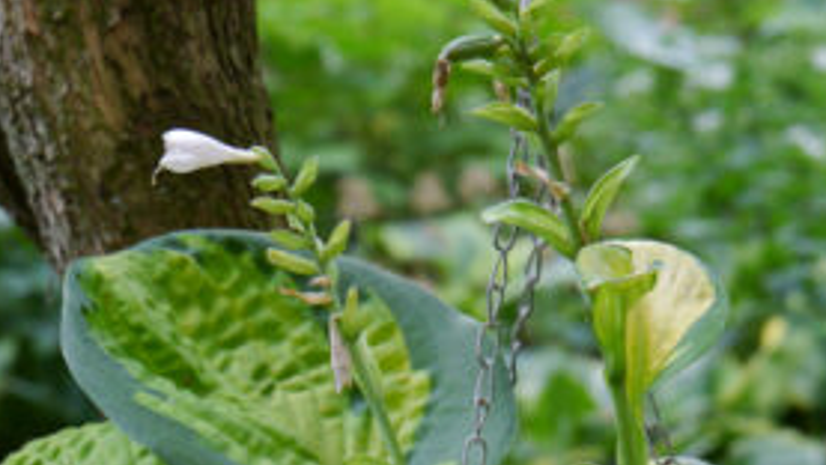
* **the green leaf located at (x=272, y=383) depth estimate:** 94.6 centimetres
